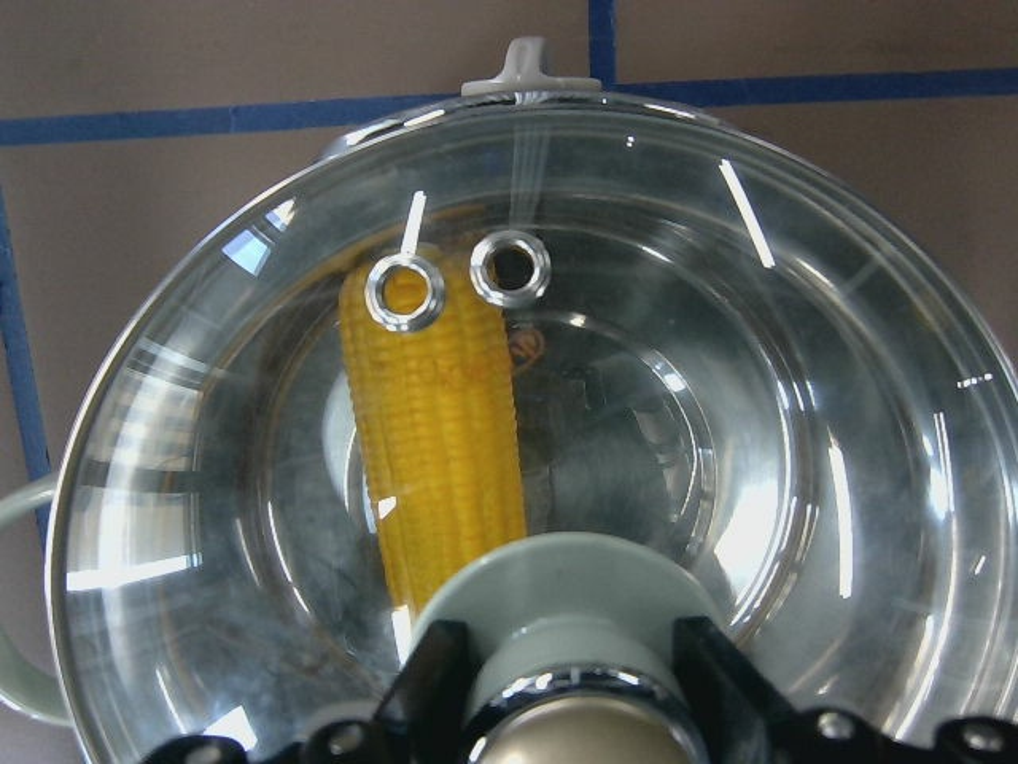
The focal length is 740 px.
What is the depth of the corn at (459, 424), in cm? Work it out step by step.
Actual size ≈ 4.6 cm
Opposite edges: (360, 444), (515, 414)
Size in pixels = √((515 − 360)² + (444 − 414)²) = 158 px
Distance from the camera = focal length × actual size / size in pixels = 740 × 4.6 / 158 = 21.5 cm
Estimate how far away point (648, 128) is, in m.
0.167
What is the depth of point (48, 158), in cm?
28.0
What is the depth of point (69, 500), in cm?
16.4
